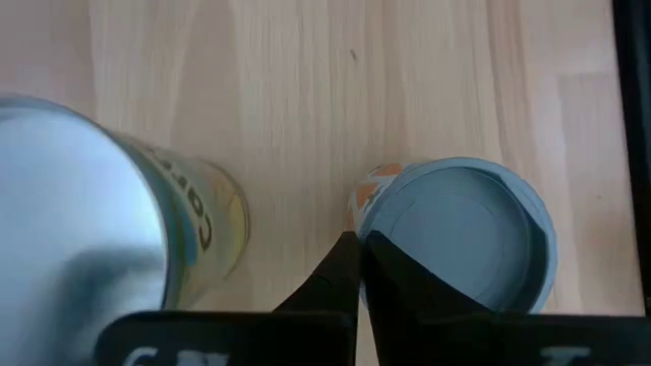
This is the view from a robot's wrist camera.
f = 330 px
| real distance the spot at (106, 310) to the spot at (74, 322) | 0.7 cm. |
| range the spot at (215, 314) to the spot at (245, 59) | 15.6 cm. |
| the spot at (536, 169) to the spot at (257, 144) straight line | 19.0 cm. |
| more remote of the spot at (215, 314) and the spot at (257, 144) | The spot at (257, 144). |
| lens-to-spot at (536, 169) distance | 22.6 cm. |
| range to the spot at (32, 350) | 6.9 cm. |
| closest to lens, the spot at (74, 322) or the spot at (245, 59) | The spot at (74, 322). |
